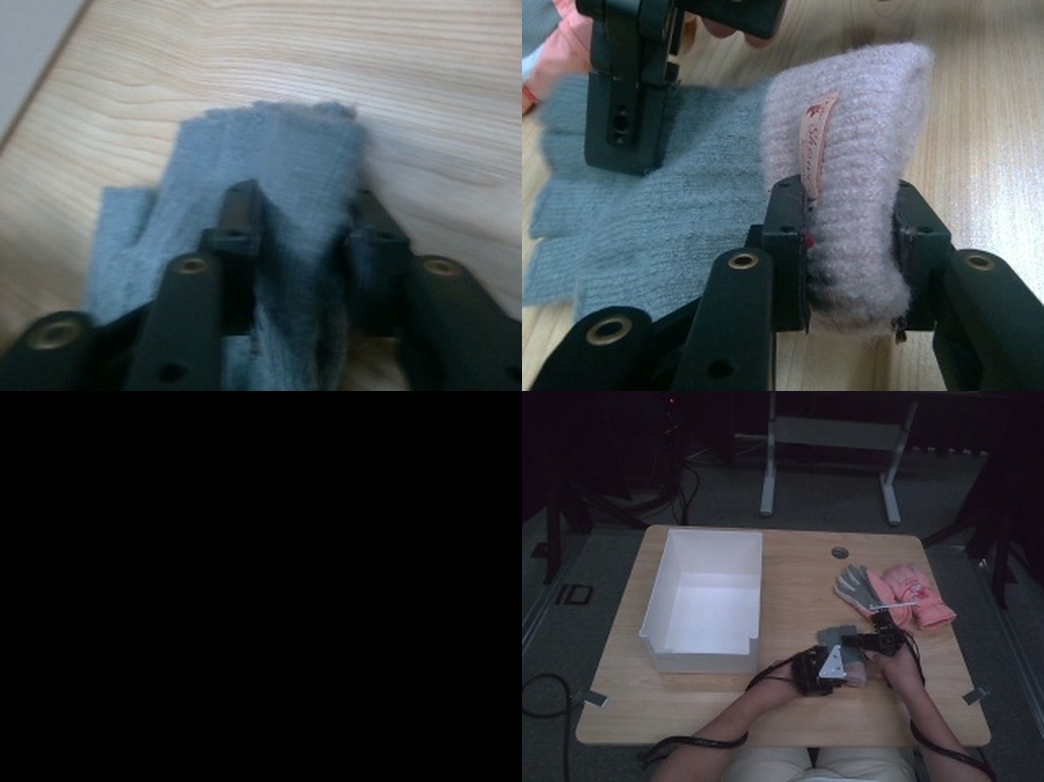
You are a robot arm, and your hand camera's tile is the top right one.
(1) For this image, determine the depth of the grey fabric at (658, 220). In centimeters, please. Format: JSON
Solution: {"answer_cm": 12.7}
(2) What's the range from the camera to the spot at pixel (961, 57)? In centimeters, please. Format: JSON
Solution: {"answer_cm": 15.7}
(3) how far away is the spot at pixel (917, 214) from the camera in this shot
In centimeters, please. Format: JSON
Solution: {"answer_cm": 8.1}
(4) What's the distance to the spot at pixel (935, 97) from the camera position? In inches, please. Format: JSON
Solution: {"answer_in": 5.9}
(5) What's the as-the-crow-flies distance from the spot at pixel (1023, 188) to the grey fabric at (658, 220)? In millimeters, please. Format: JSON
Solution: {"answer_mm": 130}
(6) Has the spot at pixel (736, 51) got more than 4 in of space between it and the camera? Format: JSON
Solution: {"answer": true}
